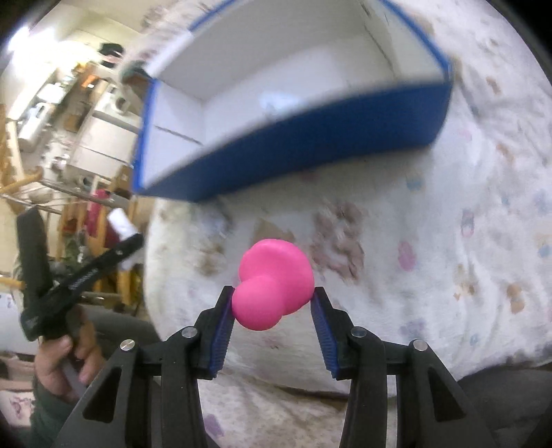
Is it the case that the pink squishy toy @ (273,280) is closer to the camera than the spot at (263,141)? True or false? true
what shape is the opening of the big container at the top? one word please rectangular
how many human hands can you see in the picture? just one
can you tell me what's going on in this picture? a black gripper is lined up with a rounded pink object above a patterned cloth, with a blue and white bin behind it and a hand holding a black device off to the left.
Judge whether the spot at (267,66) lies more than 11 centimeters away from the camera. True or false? true
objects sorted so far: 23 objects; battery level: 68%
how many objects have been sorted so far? 23 objects have been sorted so far.
